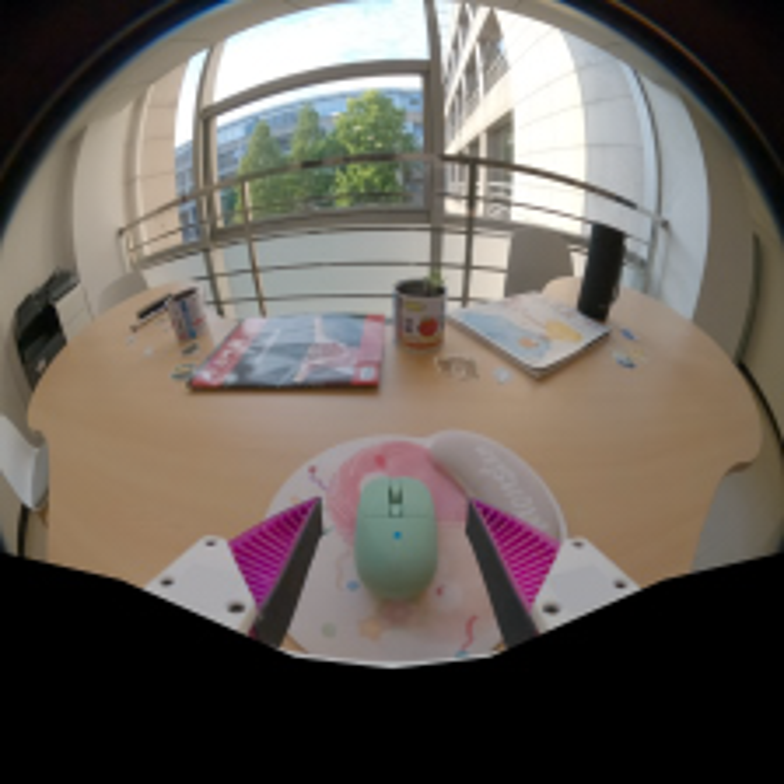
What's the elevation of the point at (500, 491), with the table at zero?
It's 2.2 cm up.
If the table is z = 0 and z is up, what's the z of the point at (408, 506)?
Its height is 4.2 cm.
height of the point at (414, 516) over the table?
It's 4.3 cm up.
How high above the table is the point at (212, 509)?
Its height is 0.0 cm.
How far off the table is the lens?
It's 23.3 cm up.
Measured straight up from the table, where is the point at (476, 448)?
Its height is 2.2 cm.
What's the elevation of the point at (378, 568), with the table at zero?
Its height is 4.0 cm.
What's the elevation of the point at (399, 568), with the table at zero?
It's 4.3 cm up.
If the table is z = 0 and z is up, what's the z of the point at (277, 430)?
Its height is 0.0 cm.
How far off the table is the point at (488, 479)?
Its height is 2.2 cm.
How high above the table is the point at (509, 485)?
Its height is 2.3 cm.
